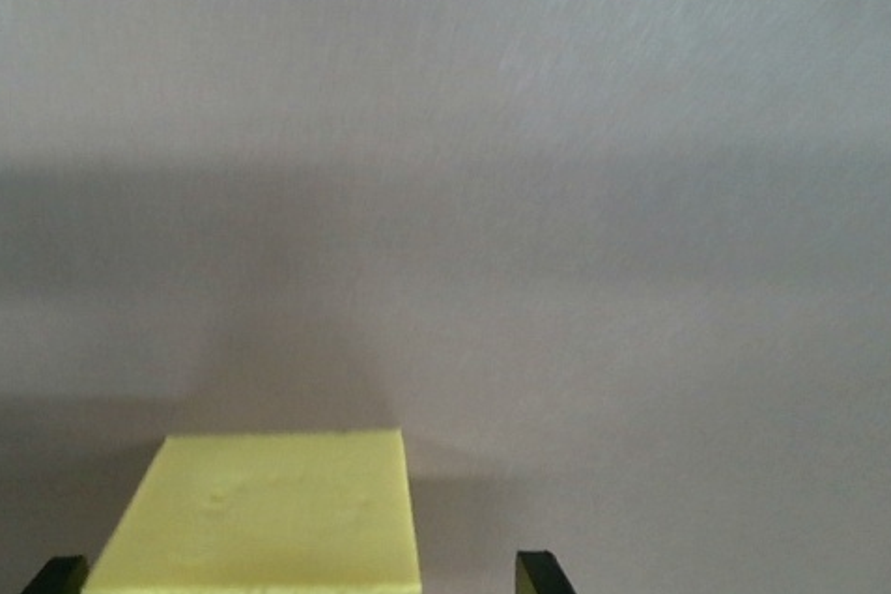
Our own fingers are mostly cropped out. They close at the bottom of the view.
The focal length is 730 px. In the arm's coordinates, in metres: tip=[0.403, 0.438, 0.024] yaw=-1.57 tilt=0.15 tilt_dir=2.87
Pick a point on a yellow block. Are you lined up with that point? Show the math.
Yellow block: pixel (264, 583)
Going straight down, the gripper lands at: (304, 566)
Gap right in the image ≈ -0.003 m
Gap up in the image ≈ 0.023 m (measured parallel to the ground, though from here the point appears below the landing spot)
Image right, in the arm's axes = (cos(yaw), sin(yaw)) = (cos(-1.57), sin(-1.57)) = (0.001, -1.000)
Image up, in the arm's axes = (-sin(yaw), cos(yaw)) = (1.000, 0.001)
Move = gap right · image right + gap up · image up = -0.003 · (0.001, -1.000) + 0.023 · (1.000, 0.001) = (0.023, 0.003) m
New position = tip + move = (0.403, 0.438) + (0.023, 0.003) = (0.426, 0.441) m
Distance to move = √(0.023² + 0.003²) = 0.023 m
Lined up (within 0.02 m)? 0.023 ≥ 0.02, so no
